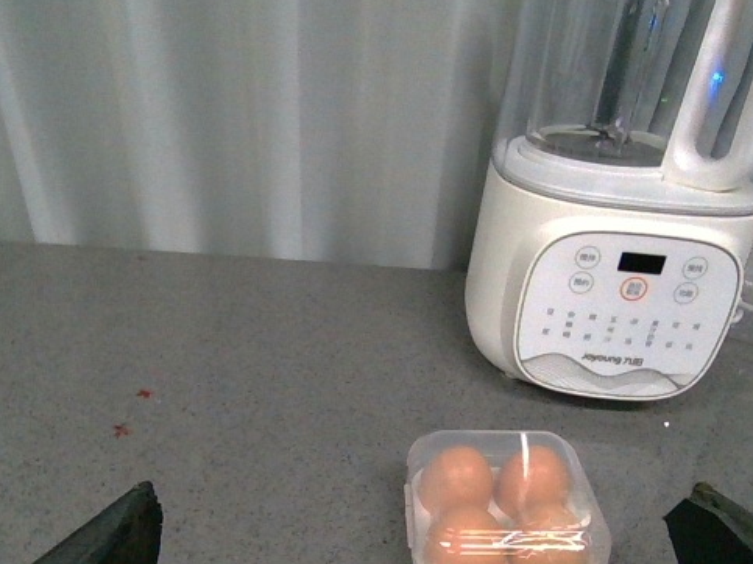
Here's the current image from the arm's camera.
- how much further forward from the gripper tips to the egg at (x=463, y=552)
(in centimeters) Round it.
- About 14 centimeters.
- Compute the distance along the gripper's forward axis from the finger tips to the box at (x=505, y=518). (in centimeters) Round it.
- About 18 centimeters.
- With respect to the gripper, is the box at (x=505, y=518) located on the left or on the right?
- Right.
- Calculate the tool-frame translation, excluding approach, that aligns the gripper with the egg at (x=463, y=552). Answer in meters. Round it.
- 0.04 meters to the right, 0.16 meters down.
